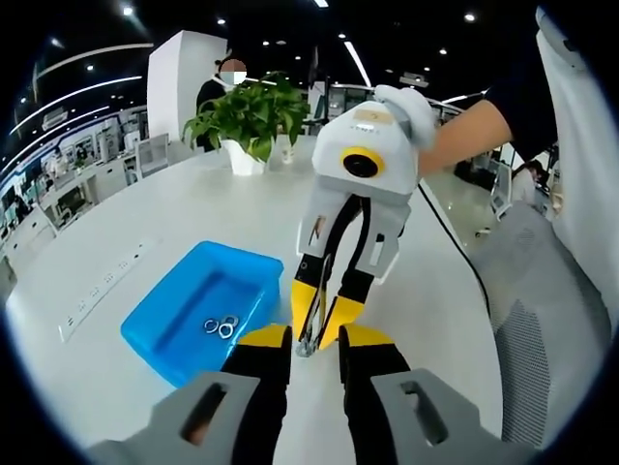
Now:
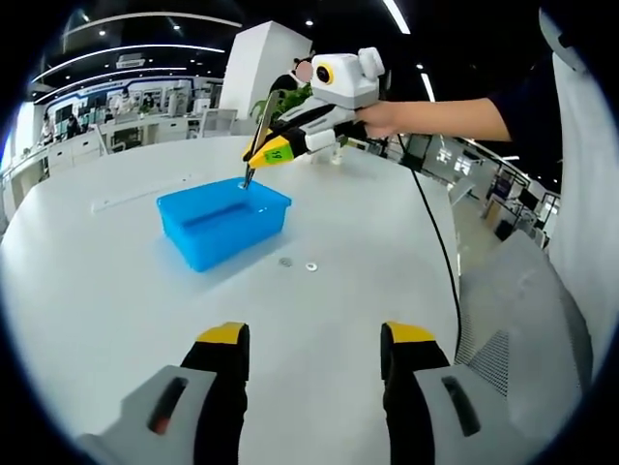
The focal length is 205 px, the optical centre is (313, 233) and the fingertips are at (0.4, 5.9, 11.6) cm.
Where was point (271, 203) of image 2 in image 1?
[258, 273]
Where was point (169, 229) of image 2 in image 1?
[147, 357]
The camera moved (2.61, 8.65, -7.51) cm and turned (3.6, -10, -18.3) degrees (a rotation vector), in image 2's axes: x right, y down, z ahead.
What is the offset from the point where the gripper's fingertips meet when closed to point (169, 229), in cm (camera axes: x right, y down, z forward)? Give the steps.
Same point in image 1: (147, 357)
Lens distortion: too large to triangulate
Depth by eye ≈ 20.9 cm
Right of the camera ≈ -17.9 cm
Down from the camera ≈ -0.6 cm
From the fingertips = (right, down, depth) - fingertips = (-17.9, -0.6, 20.9) - (0.4, 5.9, 11.6) = (-18.3, -6.5, 9.3) cm
Between the fingers? no
